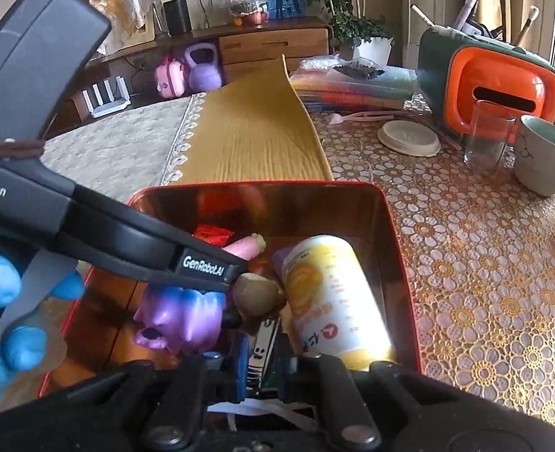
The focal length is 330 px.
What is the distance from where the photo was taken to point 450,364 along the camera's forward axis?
178mm

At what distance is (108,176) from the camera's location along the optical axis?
38.5 centimetres

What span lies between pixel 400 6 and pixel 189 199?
5.531ft

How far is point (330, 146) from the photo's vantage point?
15.29 inches

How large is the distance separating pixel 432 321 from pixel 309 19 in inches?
64.58

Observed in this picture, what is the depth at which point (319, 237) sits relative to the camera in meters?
0.18

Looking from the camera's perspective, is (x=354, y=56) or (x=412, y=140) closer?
(x=412, y=140)

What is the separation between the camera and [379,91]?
42.5 cm

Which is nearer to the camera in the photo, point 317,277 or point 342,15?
point 317,277

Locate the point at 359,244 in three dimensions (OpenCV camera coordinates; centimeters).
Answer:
(6.2, 1.3, 24.1)

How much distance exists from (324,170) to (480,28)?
333mm

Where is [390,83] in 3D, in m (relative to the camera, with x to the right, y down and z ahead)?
(0.164, -0.209, 0.424)

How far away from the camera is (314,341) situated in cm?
14.0

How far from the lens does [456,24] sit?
0.34 metres

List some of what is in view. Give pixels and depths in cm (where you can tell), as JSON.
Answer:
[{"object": "bottle", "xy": [331, 297], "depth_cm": 14.8}, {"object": "purple toy", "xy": [181, 320], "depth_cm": 15.9}, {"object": "tin", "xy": [401, 272], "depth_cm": 16.2}, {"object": "nail clipper", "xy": [263, 350]}, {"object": "tube", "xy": [245, 245], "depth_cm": 22.1}]

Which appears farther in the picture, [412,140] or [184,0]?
[184,0]

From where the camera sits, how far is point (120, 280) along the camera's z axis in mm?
202

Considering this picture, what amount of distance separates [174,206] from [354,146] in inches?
9.41
